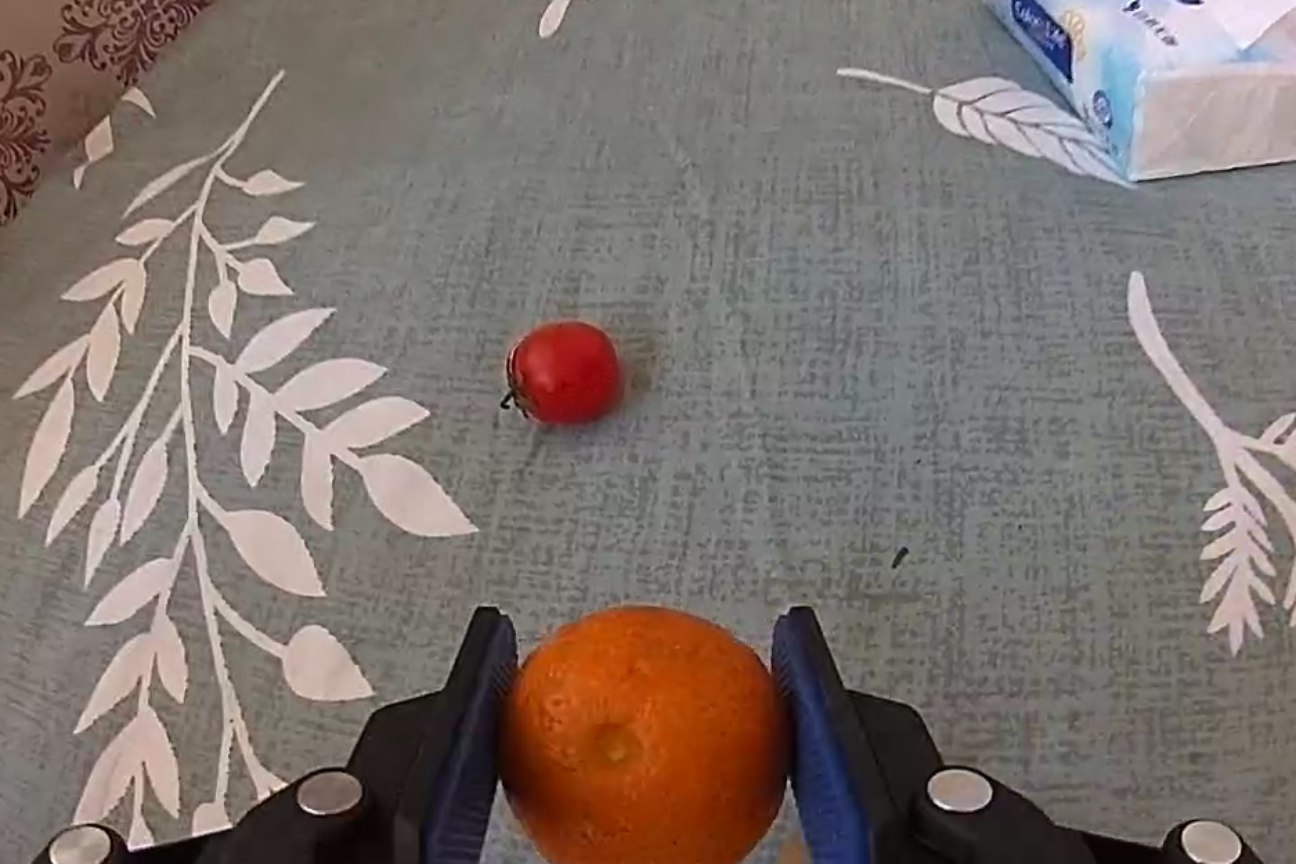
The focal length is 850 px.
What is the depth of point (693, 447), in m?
0.21
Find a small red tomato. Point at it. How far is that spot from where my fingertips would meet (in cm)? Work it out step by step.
Where the fingertips would meet: at (643, 656), depth ≈ 12.9 cm
Small red tomato: at (565, 372), depth ≈ 21.0 cm
Ahead = object depth − fingertip depth = 21.0 − 12.9 = 8.1 cm
Right of the fingertips ≈ -1.9 cm
Down from the fingertips ≈ -4.9 cm
Distance = √(ahead² + right² + down²) = √(8.1² + (-1.9)² + (-4.9)²) = 9.7 cm
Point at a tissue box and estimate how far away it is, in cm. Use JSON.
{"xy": [1118, 29], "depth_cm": 20.9}
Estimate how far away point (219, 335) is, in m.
0.27
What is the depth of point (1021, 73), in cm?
26.7
